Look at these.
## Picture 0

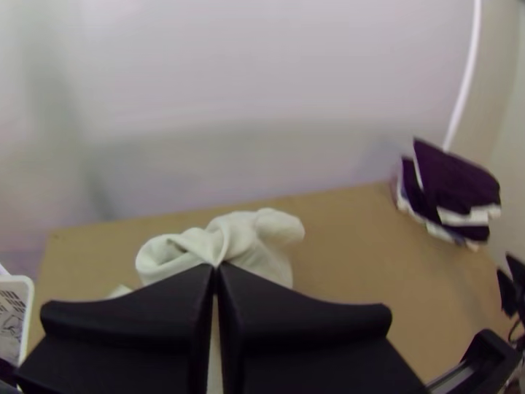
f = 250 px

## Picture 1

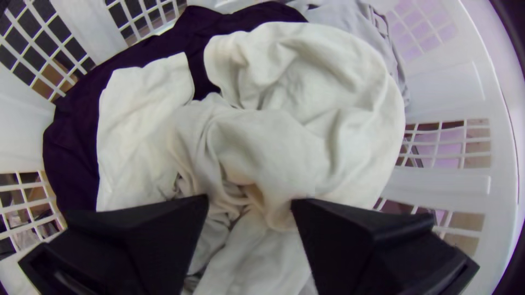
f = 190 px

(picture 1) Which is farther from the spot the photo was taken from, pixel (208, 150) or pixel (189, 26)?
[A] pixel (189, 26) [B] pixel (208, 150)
[A] pixel (189, 26)
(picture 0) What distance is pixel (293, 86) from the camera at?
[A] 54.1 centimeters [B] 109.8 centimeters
[A] 54.1 centimeters
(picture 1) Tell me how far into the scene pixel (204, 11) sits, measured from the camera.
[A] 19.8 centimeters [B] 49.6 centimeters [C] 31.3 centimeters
[A] 19.8 centimeters
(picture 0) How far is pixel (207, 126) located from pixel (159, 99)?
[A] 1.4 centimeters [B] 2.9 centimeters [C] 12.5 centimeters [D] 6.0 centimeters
[C] 12.5 centimeters
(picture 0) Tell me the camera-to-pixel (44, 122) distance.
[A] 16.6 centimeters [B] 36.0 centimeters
[B] 36.0 centimeters
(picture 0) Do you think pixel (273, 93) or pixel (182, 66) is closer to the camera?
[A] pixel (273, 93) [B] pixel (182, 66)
[B] pixel (182, 66)
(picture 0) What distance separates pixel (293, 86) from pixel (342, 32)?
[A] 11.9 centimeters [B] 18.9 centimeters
[B] 18.9 centimeters
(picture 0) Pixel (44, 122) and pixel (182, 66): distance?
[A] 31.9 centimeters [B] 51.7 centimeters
[A] 31.9 centimeters
